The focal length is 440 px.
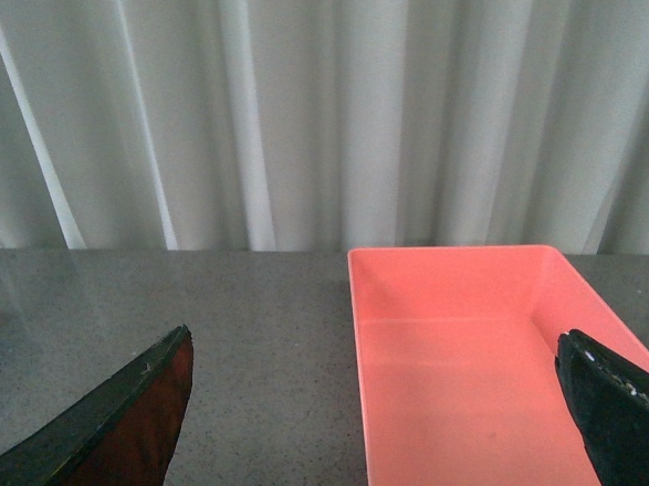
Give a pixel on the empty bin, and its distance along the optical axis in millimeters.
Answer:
[475, 382], 466 millimeters

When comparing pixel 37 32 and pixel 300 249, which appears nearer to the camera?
pixel 37 32

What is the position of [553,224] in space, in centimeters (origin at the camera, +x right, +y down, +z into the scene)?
(36.9, -2.9, 69.9)

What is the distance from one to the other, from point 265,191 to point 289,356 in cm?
26.2

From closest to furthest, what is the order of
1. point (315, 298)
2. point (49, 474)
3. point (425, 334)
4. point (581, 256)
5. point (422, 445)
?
point (49, 474) < point (422, 445) < point (425, 334) < point (315, 298) < point (581, 256)

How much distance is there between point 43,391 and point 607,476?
0.539 meters

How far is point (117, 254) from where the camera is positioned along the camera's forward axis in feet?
2.355

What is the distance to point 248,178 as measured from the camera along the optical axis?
66.6 centimetres

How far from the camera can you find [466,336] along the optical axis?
52.9cm

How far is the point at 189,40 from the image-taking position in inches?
23.29

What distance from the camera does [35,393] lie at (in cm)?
47.1

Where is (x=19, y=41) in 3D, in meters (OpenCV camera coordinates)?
(-0.393, -0.260, 0.568)

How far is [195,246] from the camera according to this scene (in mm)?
738

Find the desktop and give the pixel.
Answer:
(200,338)

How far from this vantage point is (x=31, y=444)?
66 mm

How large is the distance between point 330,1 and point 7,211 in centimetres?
61.0

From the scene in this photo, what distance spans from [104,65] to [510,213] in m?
0.645

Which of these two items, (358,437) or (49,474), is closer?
(49,474)

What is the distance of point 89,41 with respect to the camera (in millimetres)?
599
